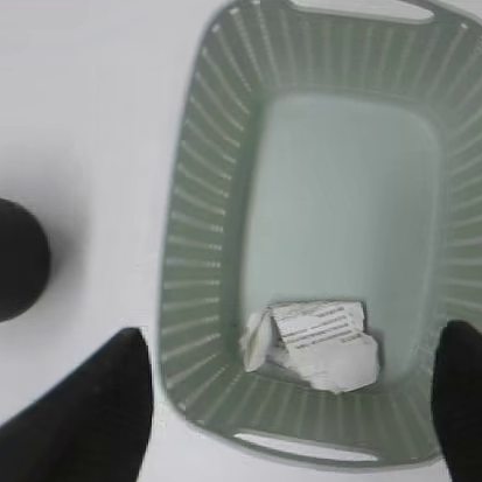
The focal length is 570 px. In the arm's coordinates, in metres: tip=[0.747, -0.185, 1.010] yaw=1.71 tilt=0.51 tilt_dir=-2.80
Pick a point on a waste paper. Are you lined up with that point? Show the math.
Waste paper: pixel (314, 344)
Spot straight below the gripper: (330, 320)
Gap right in the picture: about -0.009 m
Gap up in the picture: about -0.014 m
Picture right, in the arm's axes = (cos(yaw), sin(yaw)) = (cos(1.71), sin(1.71)) = (-0.139, 0.990)
Picture up, in the arm's axes = (-sin(yaw), cos(yaw)) = (-0.990, -0.139)
Move = gap right * picture right + gap up * picture up = -0.009 * (-0.139, 0.990) + (-0.014) * (-0.990, -0.139) = (0.015, -0.007) m
Goal = tip + move = (0.747, -0.185) + (0.015, -0.007) = (0.762, -0.192) m
Length of the move = sqrt(0.015^2 + (-0.007)^2) = 0.017 m
Lined up (within 0.02 m)? 0.017 < 0.02, so yes
